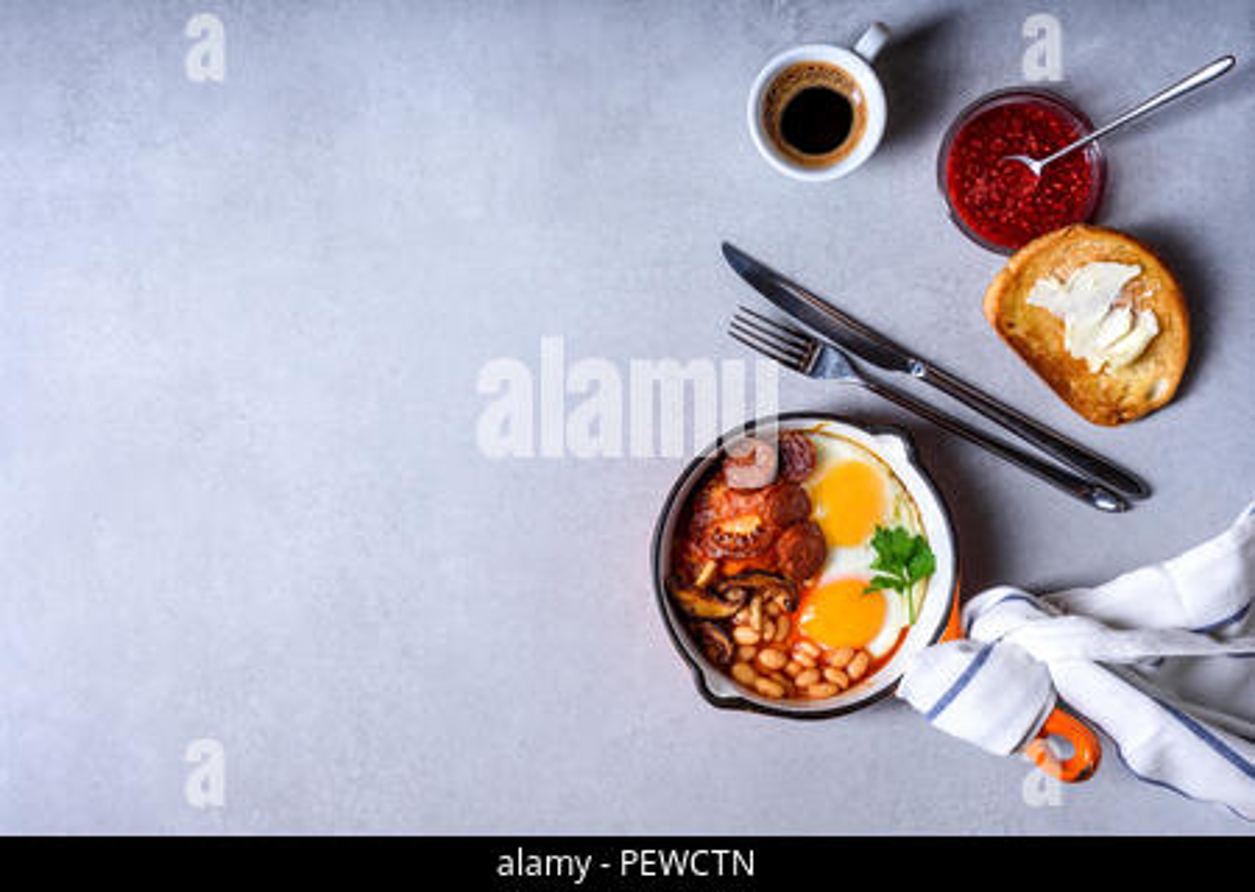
the slice of toast depth	626 millimetres
line length the stainless steel fork at column 849, row 374 to the slice of toast at column 1050, row 330	93 millimetres
line length the glass jar of jam at column 1013, row 185 to the espresso cup at column 815, row 112	97 millimetres
the stainless steel fork z-depth	633 millimetres
the espresso cup at column 815, row 112 camera distance	629 millimetres
